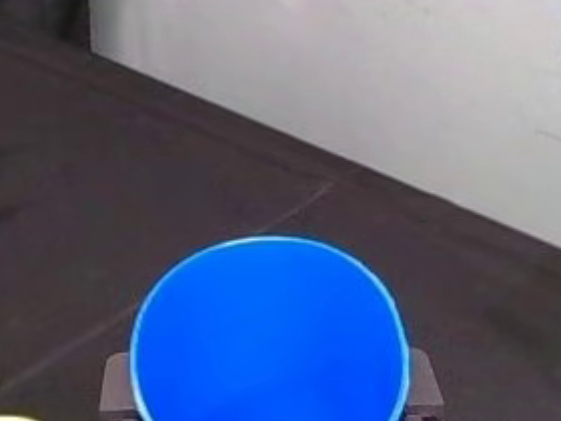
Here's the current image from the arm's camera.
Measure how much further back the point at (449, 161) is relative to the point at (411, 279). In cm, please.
38.6

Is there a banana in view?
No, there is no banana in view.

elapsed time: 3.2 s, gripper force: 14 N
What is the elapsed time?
The elapsed time is 3.2 s.

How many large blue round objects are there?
There is one large blue round object.

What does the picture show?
A round blue object, likely a cup, is held between two gripper fingers above a dark surface, with a pale wall-like panel behind it.

